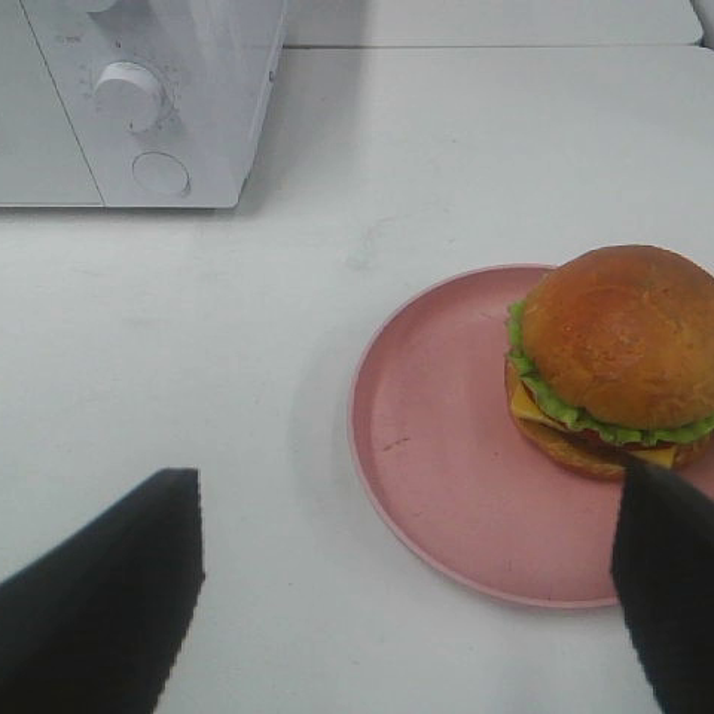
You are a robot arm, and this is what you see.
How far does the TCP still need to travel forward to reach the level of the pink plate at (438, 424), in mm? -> 268 millimetres
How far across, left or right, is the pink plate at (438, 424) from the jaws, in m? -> 0.023 metres to the right
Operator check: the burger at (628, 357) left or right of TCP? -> Right
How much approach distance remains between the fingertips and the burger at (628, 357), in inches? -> 8.2 inches
